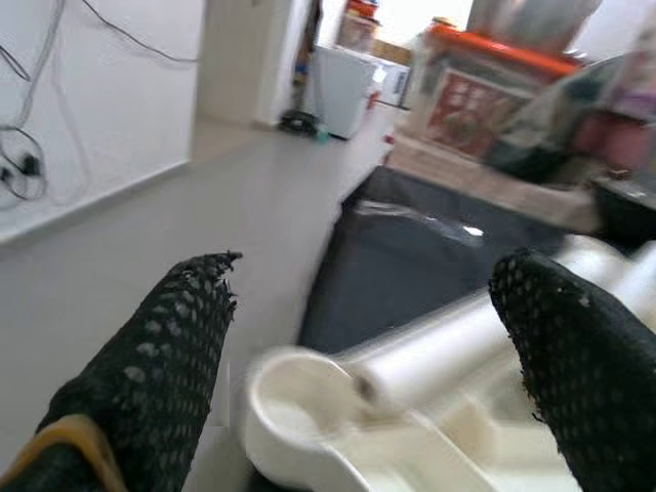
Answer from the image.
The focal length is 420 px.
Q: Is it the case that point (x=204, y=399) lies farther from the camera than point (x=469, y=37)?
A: no
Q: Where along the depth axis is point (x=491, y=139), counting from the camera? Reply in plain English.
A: Roughly 106.6 cm from the viewpoint.
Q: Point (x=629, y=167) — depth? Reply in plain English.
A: Around 93.2 cm.
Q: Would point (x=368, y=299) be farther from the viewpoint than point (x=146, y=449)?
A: yes
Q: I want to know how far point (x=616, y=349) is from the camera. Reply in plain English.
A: 6.5 cm from the camera.
